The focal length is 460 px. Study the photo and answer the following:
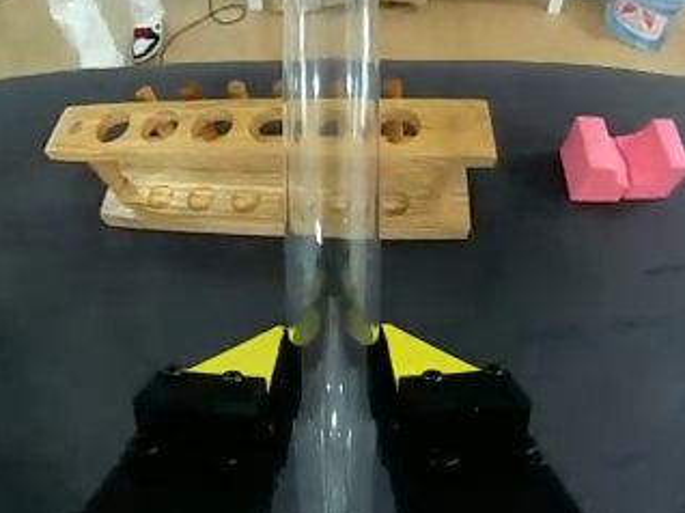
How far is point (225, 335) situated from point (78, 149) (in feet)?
0.436

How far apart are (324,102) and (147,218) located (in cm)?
22.4

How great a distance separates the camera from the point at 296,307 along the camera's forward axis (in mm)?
102

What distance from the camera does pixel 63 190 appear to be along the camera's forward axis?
0.998 ft

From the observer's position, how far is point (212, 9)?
5.106ft

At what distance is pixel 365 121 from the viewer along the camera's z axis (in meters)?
0.096

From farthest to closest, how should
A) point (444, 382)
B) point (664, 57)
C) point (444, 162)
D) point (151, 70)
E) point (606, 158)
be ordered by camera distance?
point (664, 57) → point (151, 70) → point (606, 158) → point (444, 162) → point (444, 382)

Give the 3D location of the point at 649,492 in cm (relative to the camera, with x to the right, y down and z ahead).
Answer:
(17.4, 15.1, 19.6)

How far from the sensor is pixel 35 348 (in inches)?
10.09

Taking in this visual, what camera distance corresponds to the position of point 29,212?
0.980 ft

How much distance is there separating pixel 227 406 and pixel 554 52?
5.296ft

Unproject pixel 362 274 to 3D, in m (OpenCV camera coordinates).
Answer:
(0.004, 0.004, 0.100)

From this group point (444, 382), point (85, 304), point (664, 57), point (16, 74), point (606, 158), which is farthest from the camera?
point (16, 74)

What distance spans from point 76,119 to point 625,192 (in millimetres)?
349

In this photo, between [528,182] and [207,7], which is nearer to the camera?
[528,182]

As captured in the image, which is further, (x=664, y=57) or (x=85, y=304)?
(x=664, y=57)

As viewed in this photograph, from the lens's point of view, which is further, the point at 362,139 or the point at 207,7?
the point at 207,7

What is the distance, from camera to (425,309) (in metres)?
0.256

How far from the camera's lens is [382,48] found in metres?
1.379

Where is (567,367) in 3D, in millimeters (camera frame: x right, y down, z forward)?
(126, 69, 234)

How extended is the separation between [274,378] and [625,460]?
0.232 metres

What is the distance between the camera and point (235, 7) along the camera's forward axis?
5.066 ft

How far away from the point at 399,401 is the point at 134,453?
48 millimetres
